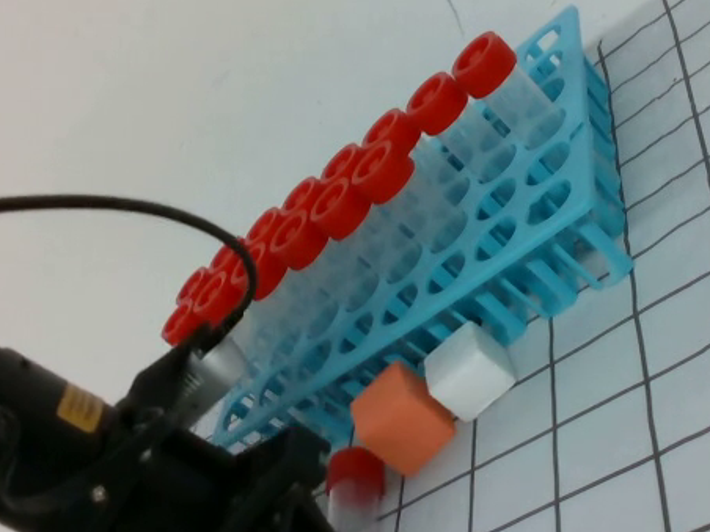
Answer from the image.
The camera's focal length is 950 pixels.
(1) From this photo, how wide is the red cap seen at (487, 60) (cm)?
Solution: 2.7 centimetres
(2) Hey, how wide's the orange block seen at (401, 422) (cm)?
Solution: 4.5 centimetres
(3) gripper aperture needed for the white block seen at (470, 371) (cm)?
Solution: 3.7 centimetres
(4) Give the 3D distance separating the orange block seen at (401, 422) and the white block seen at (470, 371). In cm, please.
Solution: 4.0 centimetres
